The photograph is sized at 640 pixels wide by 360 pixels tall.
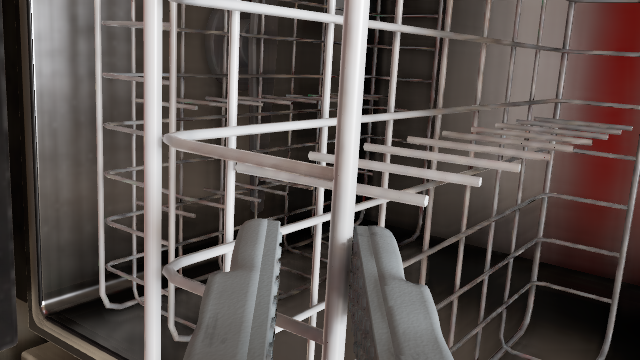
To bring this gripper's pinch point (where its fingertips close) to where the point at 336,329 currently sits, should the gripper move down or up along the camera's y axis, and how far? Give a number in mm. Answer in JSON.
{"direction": "down", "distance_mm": 19}

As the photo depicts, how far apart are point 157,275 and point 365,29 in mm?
111

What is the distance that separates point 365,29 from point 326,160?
120mm

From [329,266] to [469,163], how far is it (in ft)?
0.453

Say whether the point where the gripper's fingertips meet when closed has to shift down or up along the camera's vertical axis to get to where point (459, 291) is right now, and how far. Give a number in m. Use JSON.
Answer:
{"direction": "down", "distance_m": 0.061}

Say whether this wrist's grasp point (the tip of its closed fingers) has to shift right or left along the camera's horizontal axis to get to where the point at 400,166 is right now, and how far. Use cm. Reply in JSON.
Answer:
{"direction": "right", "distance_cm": 3.4}

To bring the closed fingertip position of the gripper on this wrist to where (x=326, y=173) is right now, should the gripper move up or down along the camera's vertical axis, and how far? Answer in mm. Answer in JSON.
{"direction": "up", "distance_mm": 22}

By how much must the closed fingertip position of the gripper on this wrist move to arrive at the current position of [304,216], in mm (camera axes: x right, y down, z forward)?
(-22, 36, 762)

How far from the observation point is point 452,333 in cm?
45.2

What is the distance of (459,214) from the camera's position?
2.852ft

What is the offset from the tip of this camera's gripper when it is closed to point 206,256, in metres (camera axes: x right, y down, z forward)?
(-0.040, 0.008, 0.058)

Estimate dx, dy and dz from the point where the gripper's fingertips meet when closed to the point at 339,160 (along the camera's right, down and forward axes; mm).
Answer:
(6, -25, -14)

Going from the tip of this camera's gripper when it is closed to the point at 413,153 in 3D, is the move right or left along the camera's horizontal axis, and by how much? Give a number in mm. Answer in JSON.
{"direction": "right", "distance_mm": 46}

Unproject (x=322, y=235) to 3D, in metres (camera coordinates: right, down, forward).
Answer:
(0.004, 0.080, 0.867)

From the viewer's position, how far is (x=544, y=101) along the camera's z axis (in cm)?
52.5

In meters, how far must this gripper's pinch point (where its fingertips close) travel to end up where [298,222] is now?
0.103

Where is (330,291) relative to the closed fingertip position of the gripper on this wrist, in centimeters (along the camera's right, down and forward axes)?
(0.4, 0.8, -0.7)

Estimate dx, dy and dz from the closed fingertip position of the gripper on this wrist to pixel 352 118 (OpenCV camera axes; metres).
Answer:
(0.009, -0.035, -0.017)

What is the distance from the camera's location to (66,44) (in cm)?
57.0

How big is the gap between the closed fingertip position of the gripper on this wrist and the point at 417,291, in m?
0.041
